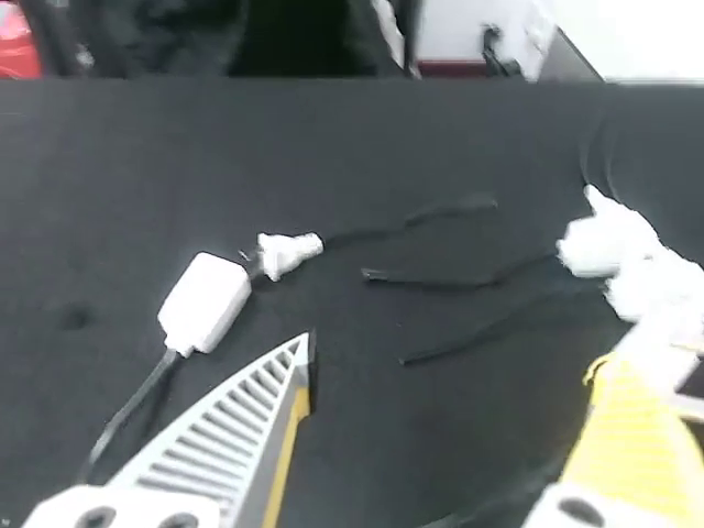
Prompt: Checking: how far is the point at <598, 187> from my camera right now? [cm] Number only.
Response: 39.9

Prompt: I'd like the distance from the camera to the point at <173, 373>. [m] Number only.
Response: 0.275

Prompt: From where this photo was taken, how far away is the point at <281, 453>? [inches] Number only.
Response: 3.8

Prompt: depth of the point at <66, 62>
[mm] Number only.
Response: 612

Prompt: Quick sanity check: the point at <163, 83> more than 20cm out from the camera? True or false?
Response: True.

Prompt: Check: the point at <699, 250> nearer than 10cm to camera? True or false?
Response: False.

